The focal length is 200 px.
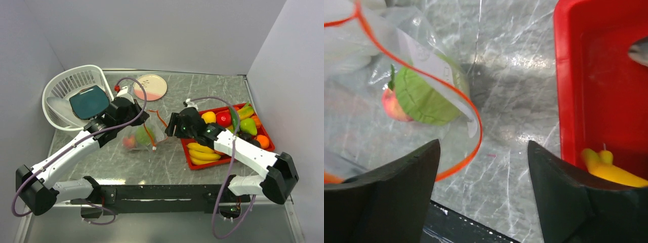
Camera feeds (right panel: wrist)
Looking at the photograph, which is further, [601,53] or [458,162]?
[458,162]

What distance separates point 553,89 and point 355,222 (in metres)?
0.249

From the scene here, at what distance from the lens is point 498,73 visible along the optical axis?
0.295 metres

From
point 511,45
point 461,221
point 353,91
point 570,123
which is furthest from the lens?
point 353,91

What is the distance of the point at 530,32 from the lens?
26.6 centimetres

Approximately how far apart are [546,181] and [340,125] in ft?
1.945

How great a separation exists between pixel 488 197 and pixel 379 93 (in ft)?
1.031

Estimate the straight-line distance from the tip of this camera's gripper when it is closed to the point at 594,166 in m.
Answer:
0.119

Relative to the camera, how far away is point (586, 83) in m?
0.238

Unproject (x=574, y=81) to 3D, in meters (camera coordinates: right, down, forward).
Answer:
(0.079, -0.037, 0.185)

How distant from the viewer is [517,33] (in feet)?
0.900

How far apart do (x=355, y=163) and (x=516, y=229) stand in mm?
437

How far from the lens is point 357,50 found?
34.9 centimetres

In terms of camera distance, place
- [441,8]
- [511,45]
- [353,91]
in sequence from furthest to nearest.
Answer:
[353,91]
[441,8]
[511,45]

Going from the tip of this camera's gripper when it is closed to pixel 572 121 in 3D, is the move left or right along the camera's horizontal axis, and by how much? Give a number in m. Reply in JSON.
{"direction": "right", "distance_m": 0.082}

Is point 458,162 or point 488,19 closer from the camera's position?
point 488,19

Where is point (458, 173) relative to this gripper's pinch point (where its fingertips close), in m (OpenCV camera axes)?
(-0.051, 0.077, 0.206)

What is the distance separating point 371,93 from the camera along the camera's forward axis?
437 millimetres

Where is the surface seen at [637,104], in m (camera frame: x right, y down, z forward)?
(0.164, -0.018, 0.218)

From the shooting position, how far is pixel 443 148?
36.3 centimetres

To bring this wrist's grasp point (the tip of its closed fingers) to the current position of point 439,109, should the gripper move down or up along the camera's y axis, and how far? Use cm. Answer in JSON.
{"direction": "up", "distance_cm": 3.2}

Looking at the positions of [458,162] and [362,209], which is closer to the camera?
[362,209]

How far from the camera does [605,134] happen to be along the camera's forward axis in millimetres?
236

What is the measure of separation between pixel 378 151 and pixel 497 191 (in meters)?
0.303

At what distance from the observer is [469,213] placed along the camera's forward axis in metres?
0.356

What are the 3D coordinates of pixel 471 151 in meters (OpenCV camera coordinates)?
(-0.031, 0.052, 0.335)

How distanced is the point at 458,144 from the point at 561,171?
27.5 cm
